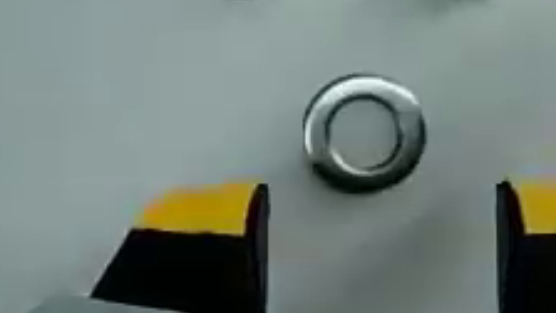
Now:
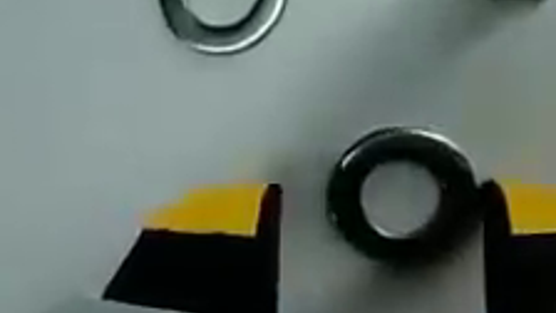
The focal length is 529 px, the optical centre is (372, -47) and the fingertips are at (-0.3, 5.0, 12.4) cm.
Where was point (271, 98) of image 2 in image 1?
[274, 45]
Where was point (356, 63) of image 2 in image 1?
[346, 17]
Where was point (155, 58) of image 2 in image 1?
out of view
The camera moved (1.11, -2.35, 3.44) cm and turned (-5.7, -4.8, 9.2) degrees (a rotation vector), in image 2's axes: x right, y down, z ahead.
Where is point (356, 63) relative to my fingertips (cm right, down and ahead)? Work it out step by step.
Same point in image 1: (346, 17)
Lens distortion: small
Corrected for the turn = (346, 17) rotated by (5.7, 4.8, -9.2) degrees = (397, -36)
Disparity in y = -36 - 63 = -99 px
Pixels from centre = -36 - (-47) = 11 px
Depth = (focal length × move down - pixels from centre × move ahead) / disparity = (529 × (-2.35) - 11 × 3.44) / (-99) = (-1243.15 - 37.84) / (-99) = -1280.99 / (-99) = 12.9 cm
Right of the camera = (x - centre x) × depth / focal length = (356 - 372) × 12.9 / 529 = -0.4 cm
Down from the camera = (y - centre y) × depth / focal length = (63 - (-47)) × 12.9 / 529 = 2.7 cm
Offset = (right, down, depth) - fingertips = (-0.4, 2.7, 12.9) - (-0.3, 5.0, 12.4) = (-0.1, -2.3, 0.5) cm
Between the fingers? no
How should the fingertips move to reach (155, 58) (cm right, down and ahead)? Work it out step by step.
Same point in image 1: out of view, so can't triangulate
Depth ≈ 13.3 cm
Right of the camera ≈ -5.9 cm
Down from the camera ≈ 2.8 cm
Offset = (right, down, depth) - fingertips = (-5.9, 2.8, 13.3) - (-0.3, 5.0, 12.4) = (-5.6, -2.2, 0.9) cm
Between the fingers? no
